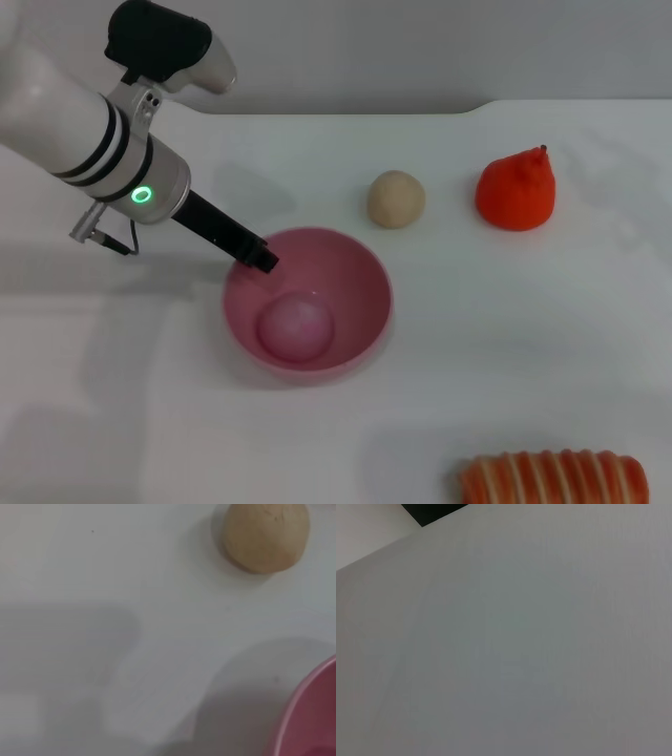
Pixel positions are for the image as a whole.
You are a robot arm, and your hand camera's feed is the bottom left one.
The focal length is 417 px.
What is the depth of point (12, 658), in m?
0.239
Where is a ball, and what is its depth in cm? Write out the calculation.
Location: (266, 529)
Edges: (223, 519), (307, 538)
Size in the image = √((307 - 223)² + (538 - 519)²) = 86 px
Physical size ≈ 5.5 cm
Depth = focal length · physical size / size in the image = 417 · 5.5 / 86 = 26.7 cm
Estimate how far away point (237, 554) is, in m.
0.276
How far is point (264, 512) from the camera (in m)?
0.259
